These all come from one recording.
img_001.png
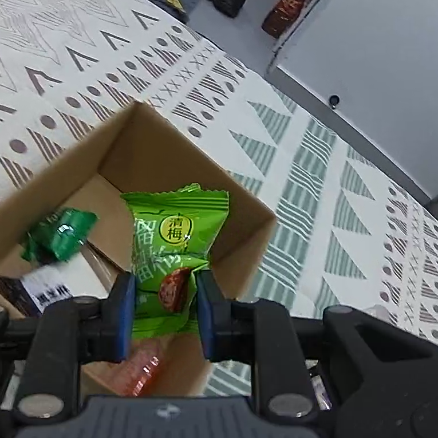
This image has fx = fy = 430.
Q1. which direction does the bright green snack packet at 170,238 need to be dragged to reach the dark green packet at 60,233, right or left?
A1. Left.

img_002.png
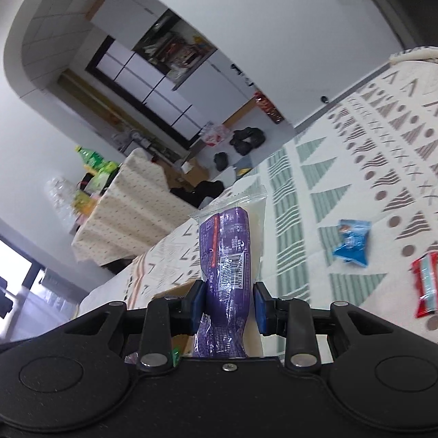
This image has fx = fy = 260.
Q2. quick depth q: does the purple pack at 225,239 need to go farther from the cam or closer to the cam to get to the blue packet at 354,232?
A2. Farther.

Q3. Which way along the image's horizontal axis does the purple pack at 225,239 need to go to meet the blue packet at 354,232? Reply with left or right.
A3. Right.

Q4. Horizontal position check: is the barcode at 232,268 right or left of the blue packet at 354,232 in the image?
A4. Left.

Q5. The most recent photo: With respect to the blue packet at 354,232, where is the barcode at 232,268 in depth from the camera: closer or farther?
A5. Closer.

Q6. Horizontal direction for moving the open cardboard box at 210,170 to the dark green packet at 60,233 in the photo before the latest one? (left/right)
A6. Left.

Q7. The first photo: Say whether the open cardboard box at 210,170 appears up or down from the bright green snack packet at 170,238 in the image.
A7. Up.

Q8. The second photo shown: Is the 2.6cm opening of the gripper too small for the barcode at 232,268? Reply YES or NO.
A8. NO.

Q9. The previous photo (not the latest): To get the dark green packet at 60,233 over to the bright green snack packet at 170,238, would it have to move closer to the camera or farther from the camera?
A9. Closer.

